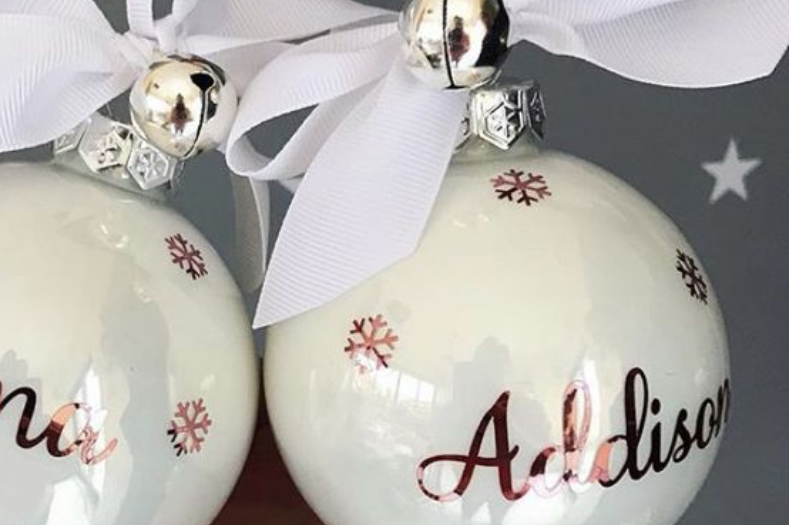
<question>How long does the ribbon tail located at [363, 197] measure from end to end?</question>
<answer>5 centimeters</answer>
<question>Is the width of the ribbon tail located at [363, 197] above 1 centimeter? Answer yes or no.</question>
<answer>Yes</answer>
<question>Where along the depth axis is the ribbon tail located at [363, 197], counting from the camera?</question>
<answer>31 centimeters</answer>
